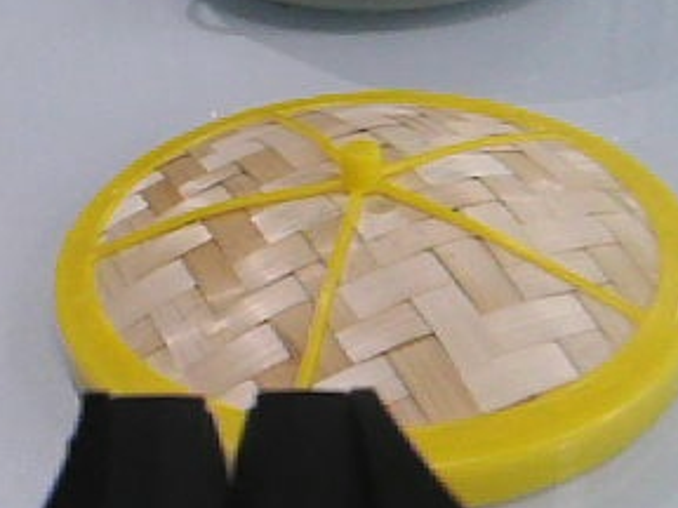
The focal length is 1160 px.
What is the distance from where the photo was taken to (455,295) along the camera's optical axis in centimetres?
35.7

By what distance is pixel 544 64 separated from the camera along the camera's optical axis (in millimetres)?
555

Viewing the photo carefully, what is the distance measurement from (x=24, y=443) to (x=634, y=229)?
0.686 feet

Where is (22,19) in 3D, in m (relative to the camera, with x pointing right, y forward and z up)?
(-0.178, 0.633, 0.132)

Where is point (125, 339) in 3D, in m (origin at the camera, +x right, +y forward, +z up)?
(-0.067, 0.361, -0.027)

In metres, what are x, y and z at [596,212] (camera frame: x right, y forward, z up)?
(0.086, 0.401, 0.014)

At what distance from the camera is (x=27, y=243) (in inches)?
17.62

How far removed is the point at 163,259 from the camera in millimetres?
385

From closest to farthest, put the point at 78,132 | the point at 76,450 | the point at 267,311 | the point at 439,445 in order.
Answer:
the point at 76,450, the point at 439,445, the point at 267,311, the point at 78,132

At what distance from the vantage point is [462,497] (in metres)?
0.32

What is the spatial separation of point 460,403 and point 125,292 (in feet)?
0.38

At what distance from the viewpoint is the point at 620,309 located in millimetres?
363

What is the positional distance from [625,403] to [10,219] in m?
0.25

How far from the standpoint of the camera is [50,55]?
593mm

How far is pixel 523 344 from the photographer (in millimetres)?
347

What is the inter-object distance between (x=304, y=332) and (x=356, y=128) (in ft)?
0.39

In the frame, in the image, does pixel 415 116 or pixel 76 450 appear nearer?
pixel 76 450

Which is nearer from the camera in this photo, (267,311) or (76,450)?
(76,450)

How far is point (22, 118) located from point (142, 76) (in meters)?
0.07

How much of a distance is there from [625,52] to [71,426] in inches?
13.07

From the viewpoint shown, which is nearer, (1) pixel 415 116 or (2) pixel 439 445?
(2) pixel 439 445

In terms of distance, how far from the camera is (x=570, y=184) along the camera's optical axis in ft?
1.36

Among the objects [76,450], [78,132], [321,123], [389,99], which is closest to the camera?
[76,450]
